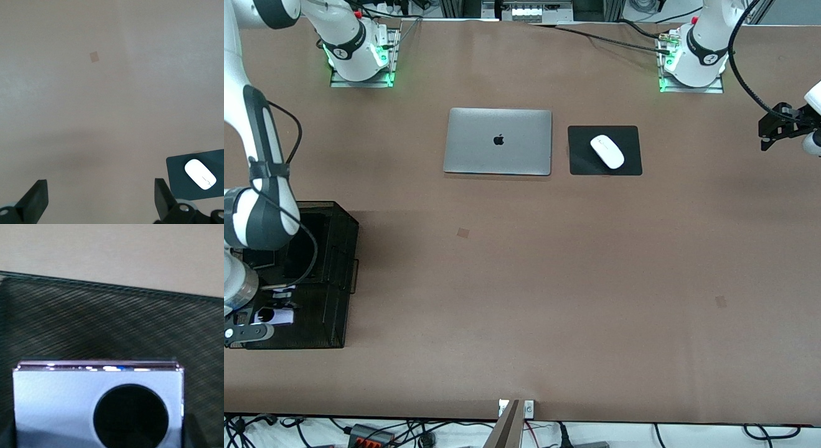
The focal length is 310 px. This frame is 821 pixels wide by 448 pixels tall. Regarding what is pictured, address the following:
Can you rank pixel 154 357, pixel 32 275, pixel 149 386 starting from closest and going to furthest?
pixel 149 386, pixel 32 275, pixel 154 357

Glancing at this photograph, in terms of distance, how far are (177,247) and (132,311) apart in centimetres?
7.9

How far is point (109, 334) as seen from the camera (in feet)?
1.01

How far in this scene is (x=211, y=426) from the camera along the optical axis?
32.9cm

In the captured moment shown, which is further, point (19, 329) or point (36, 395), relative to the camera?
point (19, 329)

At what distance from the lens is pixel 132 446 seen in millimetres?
140

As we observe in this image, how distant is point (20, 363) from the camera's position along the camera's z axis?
5.72 inches

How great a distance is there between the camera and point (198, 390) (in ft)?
1.06

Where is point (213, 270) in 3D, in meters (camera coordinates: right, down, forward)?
(0.104, -0.068, 0.311)

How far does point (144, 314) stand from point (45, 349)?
0.336 ft

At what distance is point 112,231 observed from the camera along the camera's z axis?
0.29 m

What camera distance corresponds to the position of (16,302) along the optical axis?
0.29 m

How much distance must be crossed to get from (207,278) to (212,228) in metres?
0.05

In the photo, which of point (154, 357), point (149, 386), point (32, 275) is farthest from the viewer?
point (154, 357)

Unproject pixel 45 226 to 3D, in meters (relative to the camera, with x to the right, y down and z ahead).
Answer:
(-0.063, -0.103, 0.288)

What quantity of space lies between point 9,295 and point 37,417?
0.18 meters

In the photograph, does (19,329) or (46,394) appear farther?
(19,329)

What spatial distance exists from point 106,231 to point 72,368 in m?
0.19

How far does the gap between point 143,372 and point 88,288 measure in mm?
174

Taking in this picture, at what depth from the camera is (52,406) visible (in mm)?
139

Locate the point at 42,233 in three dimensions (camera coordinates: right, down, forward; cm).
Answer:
(-6.5, -9.7, 28.9)

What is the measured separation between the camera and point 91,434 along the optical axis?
5.52 inches
